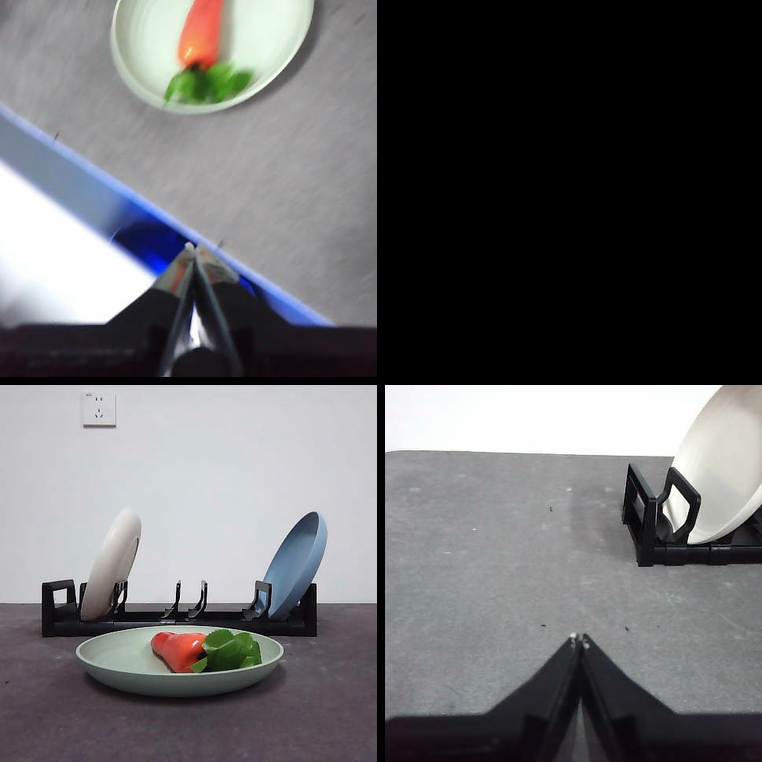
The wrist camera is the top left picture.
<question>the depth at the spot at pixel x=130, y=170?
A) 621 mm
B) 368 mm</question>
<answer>B)</answer>
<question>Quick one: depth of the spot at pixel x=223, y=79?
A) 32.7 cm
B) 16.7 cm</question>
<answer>A)</answer>
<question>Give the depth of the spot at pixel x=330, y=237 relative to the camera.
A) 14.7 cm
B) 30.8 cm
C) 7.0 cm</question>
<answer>B)</answer>
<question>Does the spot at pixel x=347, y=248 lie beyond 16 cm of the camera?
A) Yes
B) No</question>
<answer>A)</answer>
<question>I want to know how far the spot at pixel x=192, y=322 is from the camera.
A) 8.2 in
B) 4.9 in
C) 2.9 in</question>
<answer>B)</answer>
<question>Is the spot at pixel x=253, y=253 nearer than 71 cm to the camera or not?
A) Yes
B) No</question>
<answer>A)</answer>
